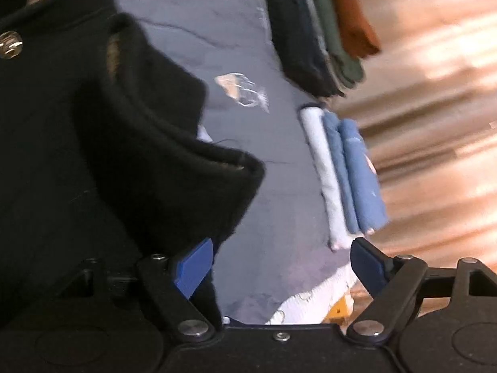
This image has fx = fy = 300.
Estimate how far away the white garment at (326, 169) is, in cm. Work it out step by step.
Actual span ≈ 29.8 cm
Opposite edges: (312, 107), (345, 249)
Span in pixels = √((345 − 312)² + (249 − 107)²) = 146 px
Depth = focal length × actual span ÷ span in pixels = 300 × 29.8 ÷ 146 = 61.2 cm
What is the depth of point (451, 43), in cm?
125.4
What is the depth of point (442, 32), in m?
1.276
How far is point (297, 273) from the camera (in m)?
0.428
